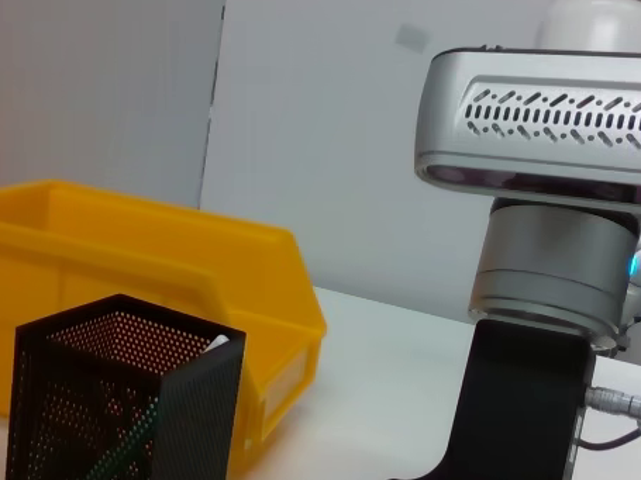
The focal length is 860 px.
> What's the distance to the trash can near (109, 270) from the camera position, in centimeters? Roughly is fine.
45 centimeters, roughly.
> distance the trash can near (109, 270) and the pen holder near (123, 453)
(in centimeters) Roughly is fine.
Straight line: 14 centimeters.
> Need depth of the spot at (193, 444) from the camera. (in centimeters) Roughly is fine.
Approximately 36 centimeters.
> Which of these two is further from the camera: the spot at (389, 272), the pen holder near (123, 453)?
The spot at (389, 272).
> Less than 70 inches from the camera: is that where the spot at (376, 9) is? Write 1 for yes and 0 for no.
1
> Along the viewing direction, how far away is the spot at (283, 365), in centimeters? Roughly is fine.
Roughly 49 centimeters.
